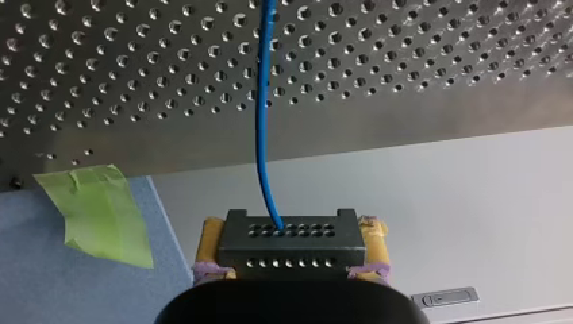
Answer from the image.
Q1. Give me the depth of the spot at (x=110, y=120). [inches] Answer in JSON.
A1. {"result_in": 12.1}

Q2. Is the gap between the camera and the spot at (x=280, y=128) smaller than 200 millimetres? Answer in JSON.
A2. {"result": false}

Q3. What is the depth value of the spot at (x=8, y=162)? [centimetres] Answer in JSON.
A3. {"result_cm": 32.8}

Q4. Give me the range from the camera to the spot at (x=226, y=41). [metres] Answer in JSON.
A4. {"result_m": 0.264}

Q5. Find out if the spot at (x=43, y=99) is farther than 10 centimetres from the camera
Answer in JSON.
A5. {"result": true}

